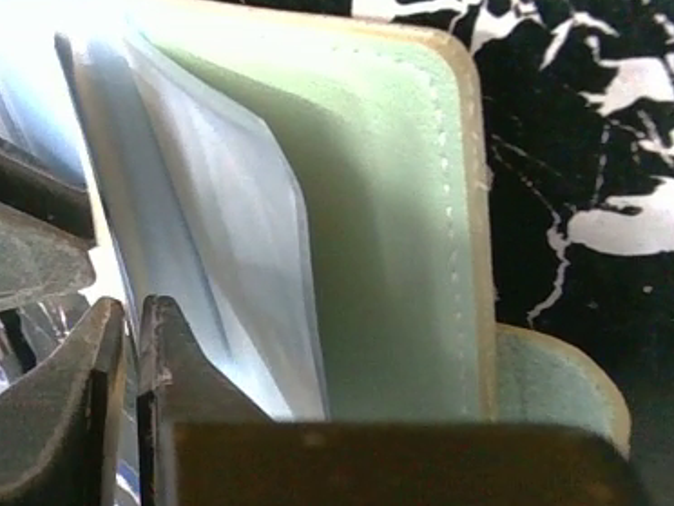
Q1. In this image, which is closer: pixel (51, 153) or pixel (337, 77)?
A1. Should be pixel (337, 77).

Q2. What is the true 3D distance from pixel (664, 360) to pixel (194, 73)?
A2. approx 7.4 cm

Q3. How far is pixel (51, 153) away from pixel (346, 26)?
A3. Looks like 10.7 cm.

